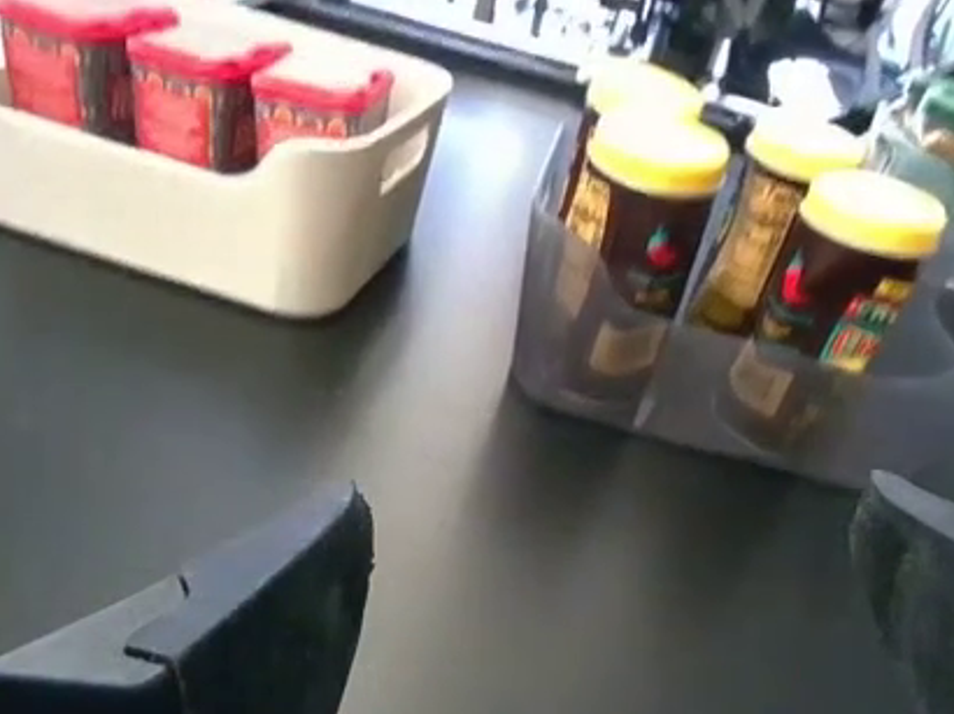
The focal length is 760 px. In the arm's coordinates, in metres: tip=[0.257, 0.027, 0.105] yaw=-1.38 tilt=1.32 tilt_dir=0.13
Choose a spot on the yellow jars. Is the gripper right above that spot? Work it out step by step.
Yellow jars: pixel (745, 215)
Going straight down, the gripper lands: below the picture
Error right in the picture: about 0.092 m
Error up in the picture: about 0.250 m
Picture right, in the arm's axes = (cos(yaw), sin(yaw)) = (cos(-1.38), sin(-1.38)) = (0.190, -0.982)
Picture up, in the arm's axes = (-sin(yaw), cos(yaw)) = (0.982, 0.190)
Move = error right * picture right + error up * picture up = 0.092 * (0.190, -0.982) + 0.250 * (0.982, 0.190) = (0.263, -0.043) m
New position = tip + move = (0.257, 0.027) + (0.263, -0.043) = (0.520, -0.016) m
Distance to move = sqrt(0.263^2 + (-0.043)^2) = 0.266 m
Lined up (within 0.02 m)? 0.266 >= 0.02, so no
